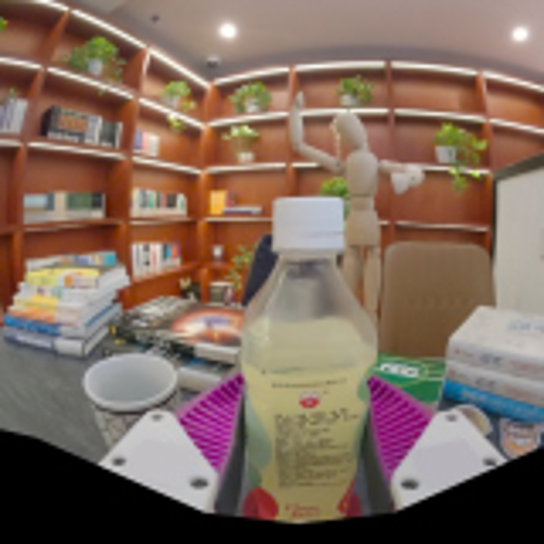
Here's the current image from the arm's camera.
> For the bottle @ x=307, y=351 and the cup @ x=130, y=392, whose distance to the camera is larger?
Checking the bottle @ x=307, y=351 against the cup @ x=130, y=392, the farther from the camera turns out to be the cup.
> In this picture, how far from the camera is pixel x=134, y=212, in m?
Pixel x=134, y=212 has a depth from the camera of 1.88 m.
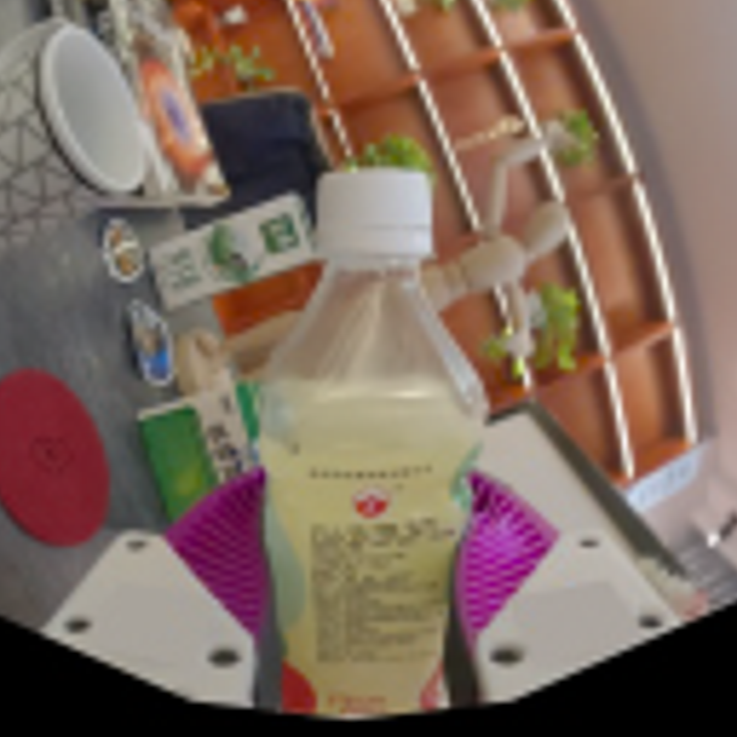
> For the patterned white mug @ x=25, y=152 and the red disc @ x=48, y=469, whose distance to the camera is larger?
Checking the patterned white mug @ x=25, y=152 against the red disc @ x=48, y=469, the farther from the camera turns out to be the red disc.
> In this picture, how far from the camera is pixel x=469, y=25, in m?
Pixel x=469, y=25 has a depth from the camera of 1.97 m.
